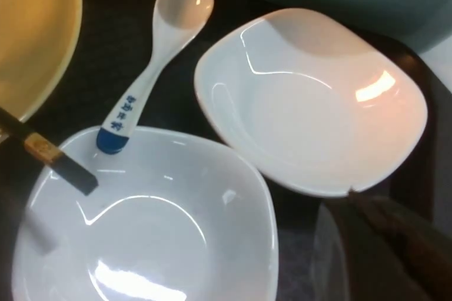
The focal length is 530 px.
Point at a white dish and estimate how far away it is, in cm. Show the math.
Position in the image: (314, 106)
Edges: (224, 37), (394, 169)
Size in the image = sqrt((394 - 224)**2 + (169 - 37)**2) = 215 px
Physical size ~ 13.0 cm
Depth = focal length * physical size / size in the image = 530 * 13.0 / 215 = 32.0 cm
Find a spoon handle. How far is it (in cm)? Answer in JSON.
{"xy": [123, 116], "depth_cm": 30.1}
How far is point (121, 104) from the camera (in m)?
0.307
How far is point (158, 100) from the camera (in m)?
0.353
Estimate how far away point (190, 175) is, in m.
0.301
